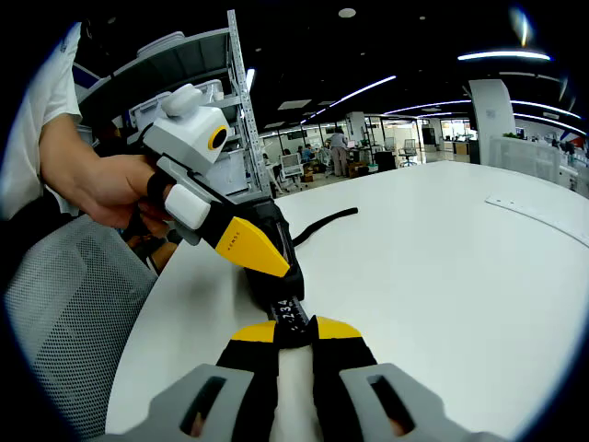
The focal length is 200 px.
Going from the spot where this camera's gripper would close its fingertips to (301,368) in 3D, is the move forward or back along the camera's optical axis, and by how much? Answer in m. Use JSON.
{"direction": "back", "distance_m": 0.028}

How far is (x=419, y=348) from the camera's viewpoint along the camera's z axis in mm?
86

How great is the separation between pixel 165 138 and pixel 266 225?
118 millimetres

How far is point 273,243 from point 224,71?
1729 millimetres

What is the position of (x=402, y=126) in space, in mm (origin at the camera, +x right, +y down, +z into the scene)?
(3373, -3227, 4993)

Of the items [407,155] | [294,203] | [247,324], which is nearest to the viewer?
[247,324]

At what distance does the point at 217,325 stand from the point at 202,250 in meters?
0.203

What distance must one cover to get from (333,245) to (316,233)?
0.160ft

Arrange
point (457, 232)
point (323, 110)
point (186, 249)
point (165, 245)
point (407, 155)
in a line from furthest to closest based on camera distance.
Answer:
point (323, 110)
point (407, 155)
point (165, 245)
point (186, 249)
point (457, 232)

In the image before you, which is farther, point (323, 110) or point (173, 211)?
point (323, 110)

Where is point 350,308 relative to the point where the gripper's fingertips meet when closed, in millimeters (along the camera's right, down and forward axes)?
(37, 2, 13)

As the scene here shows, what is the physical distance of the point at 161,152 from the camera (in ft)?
0.413

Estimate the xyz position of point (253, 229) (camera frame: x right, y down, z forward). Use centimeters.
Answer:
(-3.0, 0.2, 12.8)

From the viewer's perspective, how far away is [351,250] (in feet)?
0.714

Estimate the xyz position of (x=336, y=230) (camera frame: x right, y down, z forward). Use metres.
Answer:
(0.056, 0.006, 0.279)

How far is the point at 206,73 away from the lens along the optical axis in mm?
1086

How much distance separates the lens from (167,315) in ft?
0.530

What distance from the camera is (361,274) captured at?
6.85 inches

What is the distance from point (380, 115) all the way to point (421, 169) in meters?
5.853

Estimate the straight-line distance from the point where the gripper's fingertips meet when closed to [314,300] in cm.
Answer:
3.3

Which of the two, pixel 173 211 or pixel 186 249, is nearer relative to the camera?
pixel 173 211

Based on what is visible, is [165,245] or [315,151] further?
[315,151]

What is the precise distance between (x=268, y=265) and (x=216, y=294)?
4.09 inches

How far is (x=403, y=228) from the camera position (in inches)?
9.28

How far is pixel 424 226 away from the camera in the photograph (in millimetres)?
227

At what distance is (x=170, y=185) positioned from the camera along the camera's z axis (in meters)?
0.122

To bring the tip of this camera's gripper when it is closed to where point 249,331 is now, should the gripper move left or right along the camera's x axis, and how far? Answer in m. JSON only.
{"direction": "left", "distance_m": 0.029}
